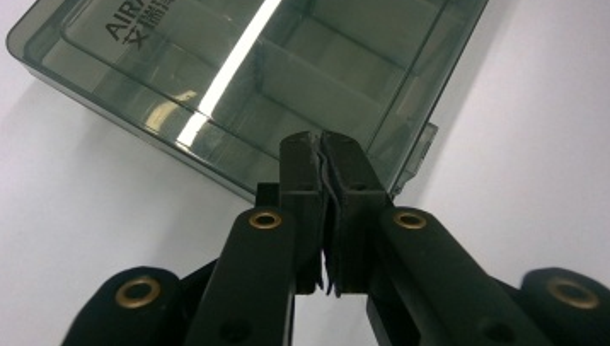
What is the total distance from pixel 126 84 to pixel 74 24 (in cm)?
3.0

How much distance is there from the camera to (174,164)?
0.161 metres

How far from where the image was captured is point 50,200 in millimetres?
150

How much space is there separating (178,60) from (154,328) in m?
0.099

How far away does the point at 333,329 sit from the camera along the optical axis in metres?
0.153

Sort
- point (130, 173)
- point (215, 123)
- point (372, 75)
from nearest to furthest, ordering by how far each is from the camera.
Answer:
1. point (215, 123)
2. point (130, 173)
3. point (372, 75)

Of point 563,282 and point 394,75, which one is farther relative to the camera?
point 394,75

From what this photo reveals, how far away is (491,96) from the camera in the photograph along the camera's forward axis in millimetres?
189

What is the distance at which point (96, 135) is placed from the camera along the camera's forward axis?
0.524 feet

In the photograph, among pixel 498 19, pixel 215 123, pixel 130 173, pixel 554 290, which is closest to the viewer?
pixel 554 290

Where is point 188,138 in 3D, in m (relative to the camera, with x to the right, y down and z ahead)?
(-0.039, -0.011, 0.121)

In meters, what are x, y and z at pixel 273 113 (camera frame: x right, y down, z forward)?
(-0.015, -0.027, 0.169)

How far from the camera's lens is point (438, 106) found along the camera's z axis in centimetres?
18.4

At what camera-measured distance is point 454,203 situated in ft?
0.567

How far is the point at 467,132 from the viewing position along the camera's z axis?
0.182 m

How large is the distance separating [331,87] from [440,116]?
7.4 centimetres

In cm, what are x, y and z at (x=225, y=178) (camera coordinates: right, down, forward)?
(-2.7, 0.2, 12.3)

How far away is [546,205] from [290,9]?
0.148 meters

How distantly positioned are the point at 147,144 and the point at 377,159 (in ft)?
0.332

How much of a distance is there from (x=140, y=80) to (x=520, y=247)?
6.86 inches

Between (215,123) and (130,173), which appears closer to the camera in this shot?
(215,123)

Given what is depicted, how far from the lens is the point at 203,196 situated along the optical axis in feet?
0.523

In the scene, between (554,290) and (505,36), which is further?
(505,36)
